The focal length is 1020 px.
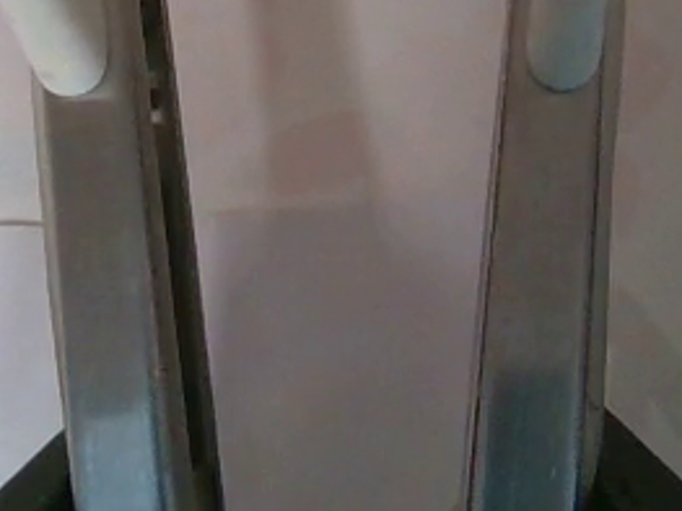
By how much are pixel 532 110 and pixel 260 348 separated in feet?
0.426

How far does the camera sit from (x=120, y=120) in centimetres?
8.1

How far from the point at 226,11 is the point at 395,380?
0.082 m

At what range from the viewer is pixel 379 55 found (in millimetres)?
207

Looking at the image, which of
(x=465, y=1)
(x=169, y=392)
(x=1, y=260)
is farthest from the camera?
(x=465, y=1)

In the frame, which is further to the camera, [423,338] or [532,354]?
[423,338]

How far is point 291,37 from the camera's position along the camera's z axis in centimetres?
20.3

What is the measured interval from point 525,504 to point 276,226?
0.130 meters

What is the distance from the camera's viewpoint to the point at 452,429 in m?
0.216

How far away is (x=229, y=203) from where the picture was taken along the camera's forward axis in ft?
0.660

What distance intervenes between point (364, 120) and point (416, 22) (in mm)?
24

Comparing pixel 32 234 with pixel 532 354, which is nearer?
pixel 532 354

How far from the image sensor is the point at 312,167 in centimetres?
20.5

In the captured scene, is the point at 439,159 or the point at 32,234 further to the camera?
the point at 439,159

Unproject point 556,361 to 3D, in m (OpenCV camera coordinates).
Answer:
(0.016, 0.008, 0.080)

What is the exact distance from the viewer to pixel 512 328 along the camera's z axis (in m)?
0.080

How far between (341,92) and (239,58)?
0.072 feet

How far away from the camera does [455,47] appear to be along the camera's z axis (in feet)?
0.694

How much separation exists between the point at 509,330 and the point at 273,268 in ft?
0.416

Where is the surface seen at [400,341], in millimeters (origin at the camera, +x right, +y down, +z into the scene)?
(12, 17, 212)

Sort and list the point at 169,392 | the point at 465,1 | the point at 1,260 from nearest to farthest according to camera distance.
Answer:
the point at 169,392 → the point at 1,260 → the point at 465,1

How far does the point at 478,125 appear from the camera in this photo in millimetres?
214

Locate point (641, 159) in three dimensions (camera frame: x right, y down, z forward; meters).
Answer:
(0.066, -0.021, 0.222)
